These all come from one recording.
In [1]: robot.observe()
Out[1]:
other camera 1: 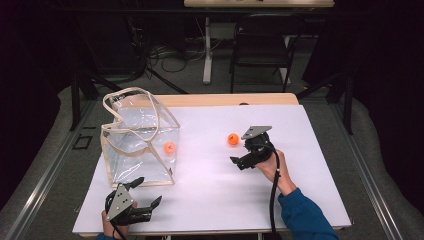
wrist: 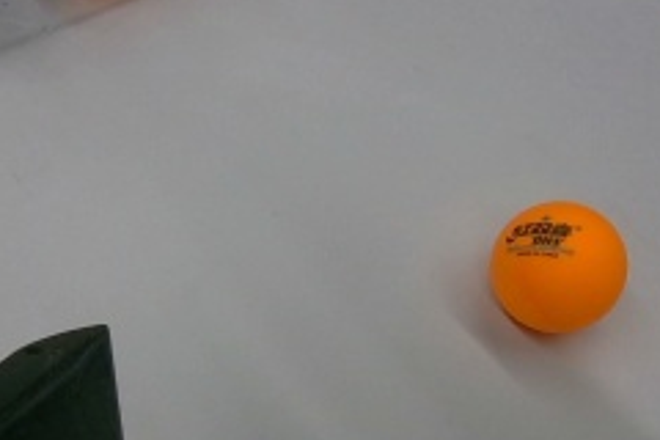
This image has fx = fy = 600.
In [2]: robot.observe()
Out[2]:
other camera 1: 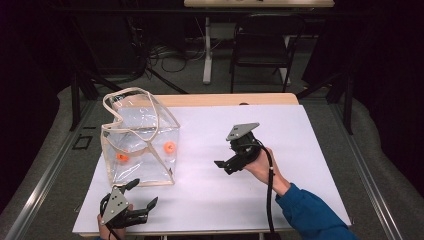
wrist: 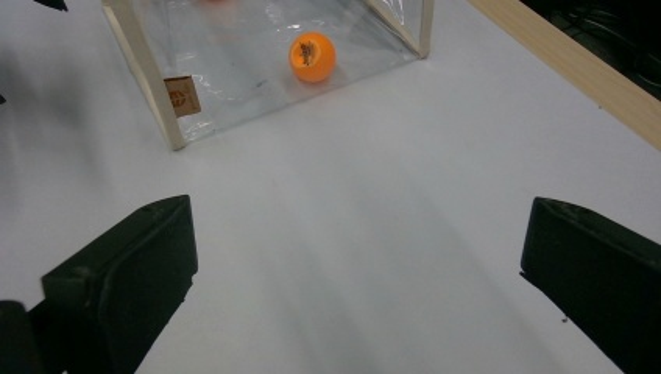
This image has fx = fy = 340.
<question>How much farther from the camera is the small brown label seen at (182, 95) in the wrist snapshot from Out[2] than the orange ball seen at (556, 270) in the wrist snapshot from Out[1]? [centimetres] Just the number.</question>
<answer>6.4</answer>
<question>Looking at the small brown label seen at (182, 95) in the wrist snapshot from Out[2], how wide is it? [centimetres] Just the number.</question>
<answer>1.6</answer>
